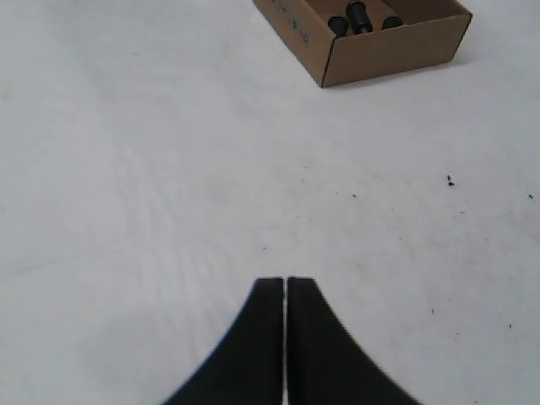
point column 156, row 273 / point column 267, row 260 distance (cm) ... 6.5
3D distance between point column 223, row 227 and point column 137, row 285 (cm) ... 6.3
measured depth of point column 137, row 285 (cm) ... 29.1
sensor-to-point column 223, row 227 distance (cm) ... 32.3
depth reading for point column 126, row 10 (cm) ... 46.2
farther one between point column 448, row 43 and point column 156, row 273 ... point column 448, row 43
